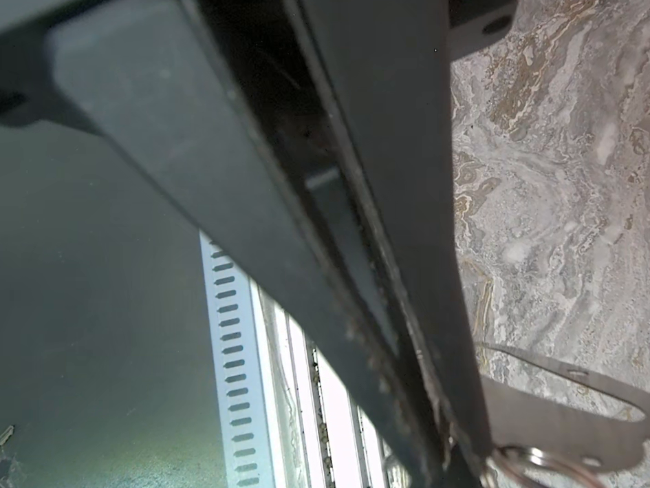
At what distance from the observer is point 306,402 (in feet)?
1.326

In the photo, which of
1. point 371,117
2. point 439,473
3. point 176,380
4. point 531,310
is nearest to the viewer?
point 371,117

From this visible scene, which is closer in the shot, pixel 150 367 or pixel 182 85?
pixel 182 85

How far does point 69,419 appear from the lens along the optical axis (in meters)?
0.478

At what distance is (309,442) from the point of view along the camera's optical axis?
1.314 ft

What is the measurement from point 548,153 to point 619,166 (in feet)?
0.186

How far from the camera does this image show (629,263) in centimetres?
31.6

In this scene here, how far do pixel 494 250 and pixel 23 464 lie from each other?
438 millimetres

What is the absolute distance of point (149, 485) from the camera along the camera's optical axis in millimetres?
446

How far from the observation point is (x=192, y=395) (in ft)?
1.439

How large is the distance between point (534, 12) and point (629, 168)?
0.149 m

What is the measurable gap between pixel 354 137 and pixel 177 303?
0.413 m

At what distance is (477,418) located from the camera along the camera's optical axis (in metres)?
0.074

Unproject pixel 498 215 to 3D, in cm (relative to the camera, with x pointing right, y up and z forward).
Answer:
(14.1, 2.1, 35.6)

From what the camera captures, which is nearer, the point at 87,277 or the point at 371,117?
the point at 371,117

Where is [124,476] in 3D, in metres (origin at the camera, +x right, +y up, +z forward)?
(-0.156, -0.178, 0.455)

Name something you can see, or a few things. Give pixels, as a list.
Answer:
- keyring (564, 419)

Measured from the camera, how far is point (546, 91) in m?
0.347
